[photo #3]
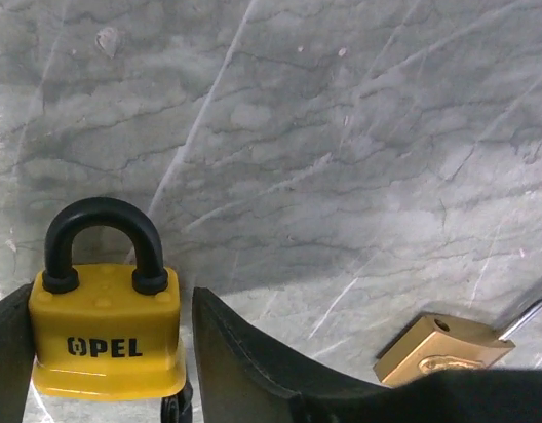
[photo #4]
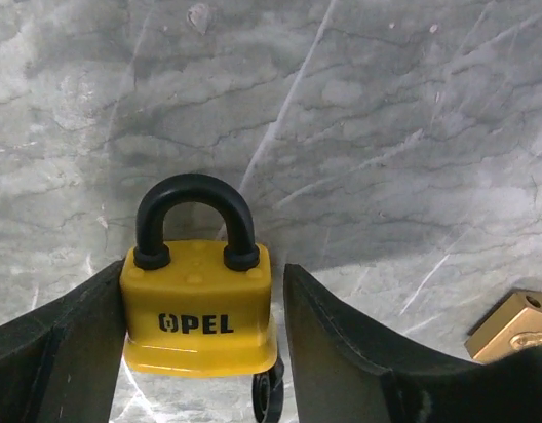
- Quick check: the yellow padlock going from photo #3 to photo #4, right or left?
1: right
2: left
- 1
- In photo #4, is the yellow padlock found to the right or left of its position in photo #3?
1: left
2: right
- 2
